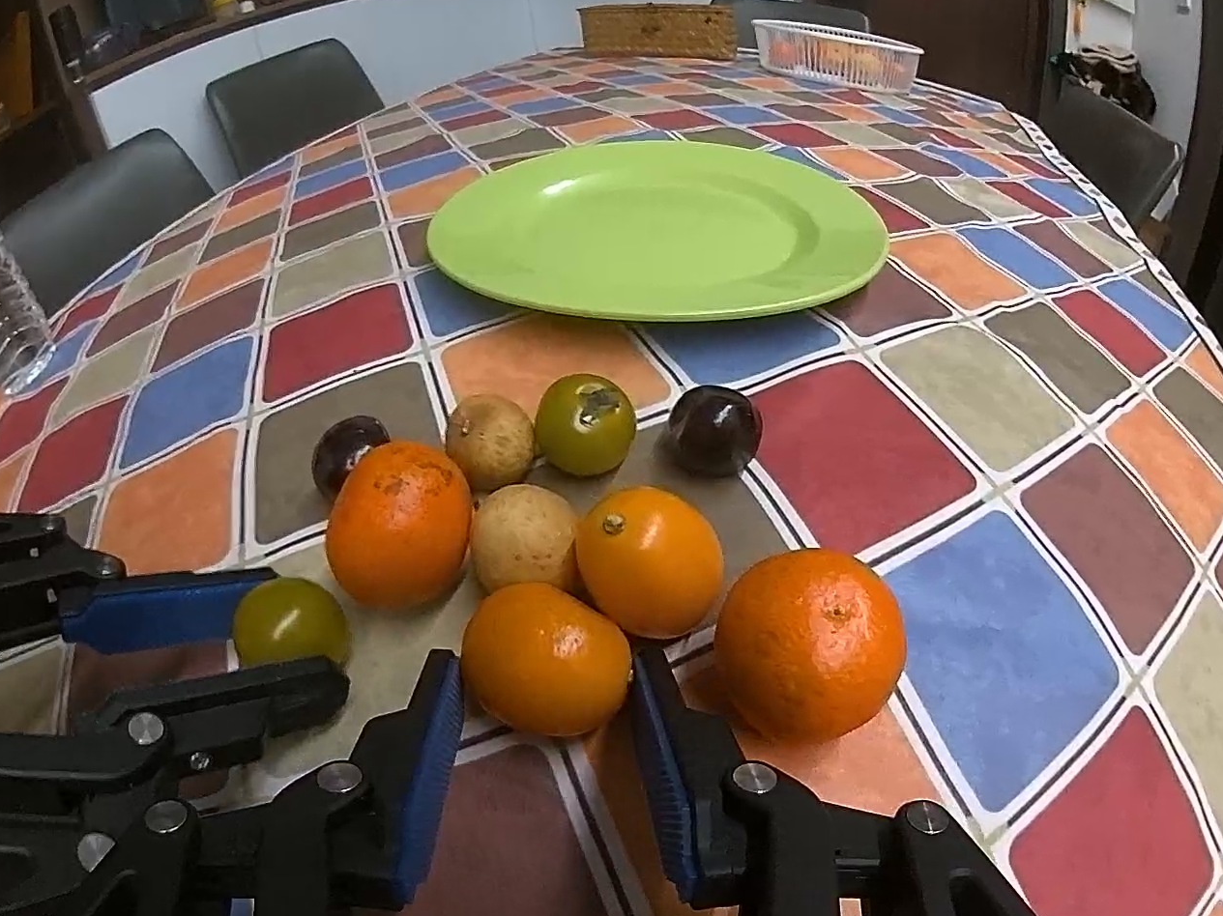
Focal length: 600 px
If the camera had to face the white basket at <802, 49> squarely, which way would it rotate, right or left? Return JSON. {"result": "right"}
To line the small orange at <813, 639> up horizontally with the fruit at <544, 665> in the image, which way should it slide, right or left? Return JSON. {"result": "left"}
After rotating the image a quarter turn to the left, would the small orange at <813, 639> sit below or above the fruit at <544, 665>? Return JSON. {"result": "above"}
